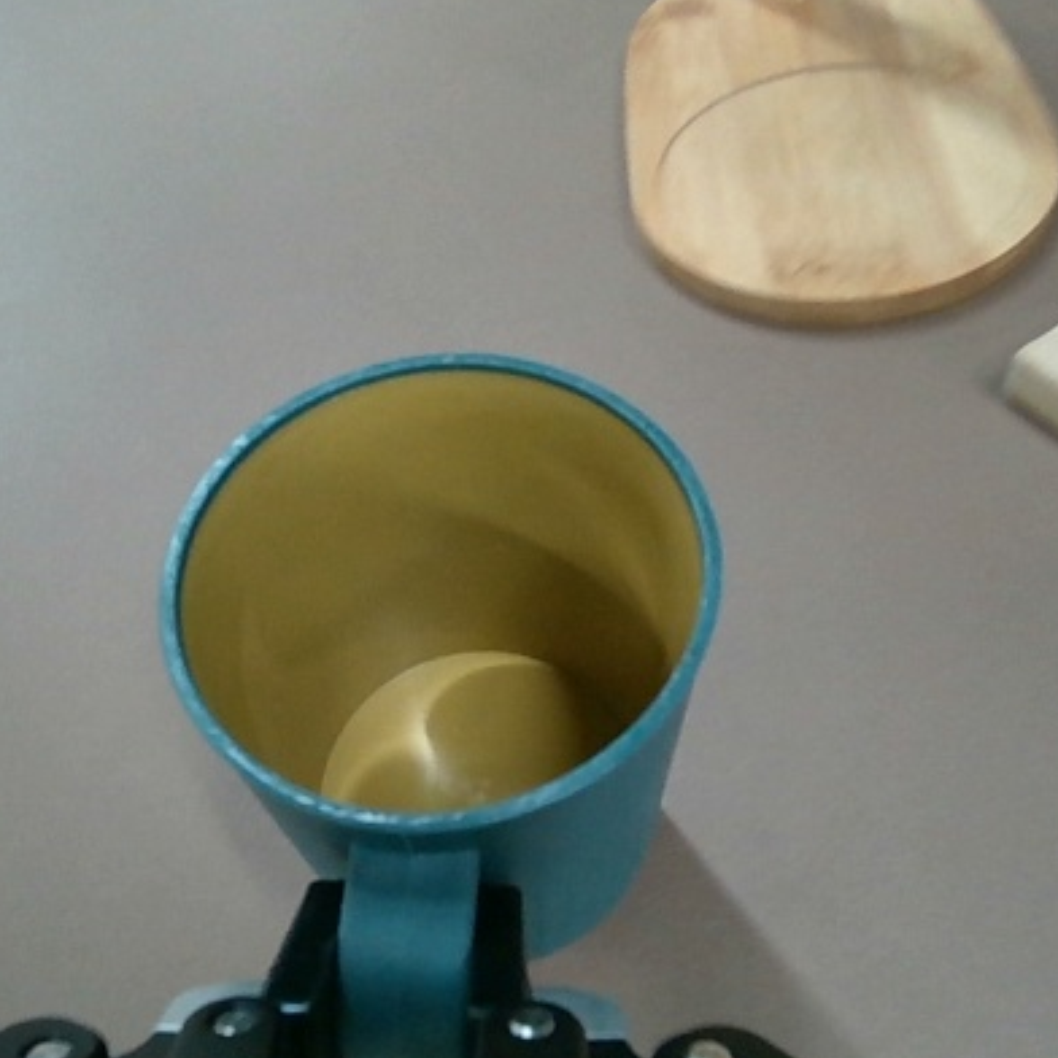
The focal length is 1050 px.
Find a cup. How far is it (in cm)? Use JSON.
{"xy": [441, 587], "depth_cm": 21.8}
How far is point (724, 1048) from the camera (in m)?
0.11
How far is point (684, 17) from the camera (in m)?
0.42
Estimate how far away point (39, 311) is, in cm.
41.0
